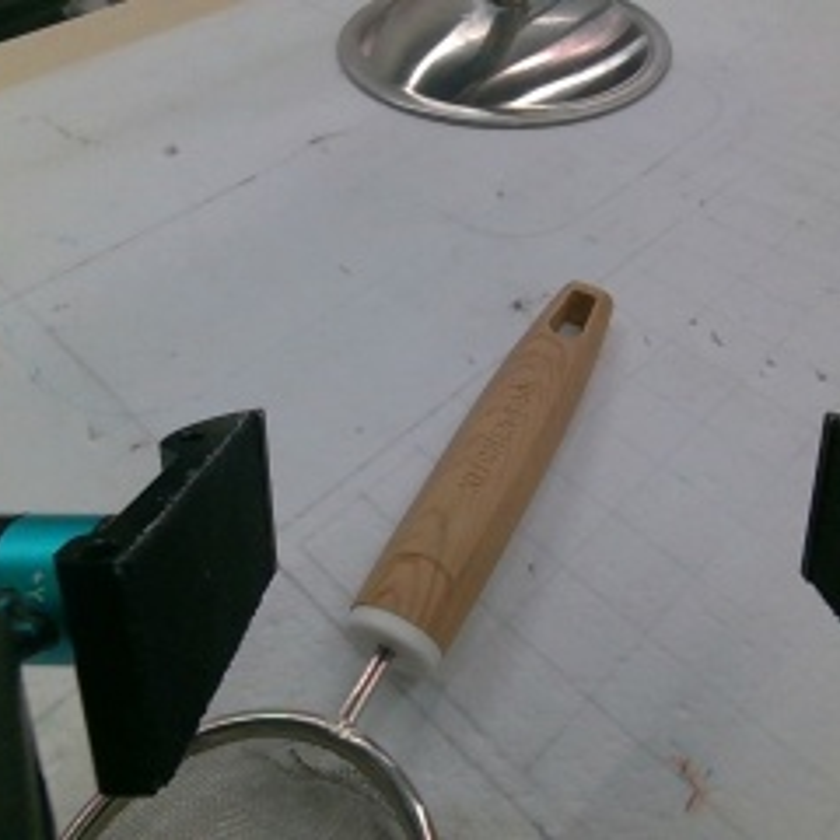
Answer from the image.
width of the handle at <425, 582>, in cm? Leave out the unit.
2.1
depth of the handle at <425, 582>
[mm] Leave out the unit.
153
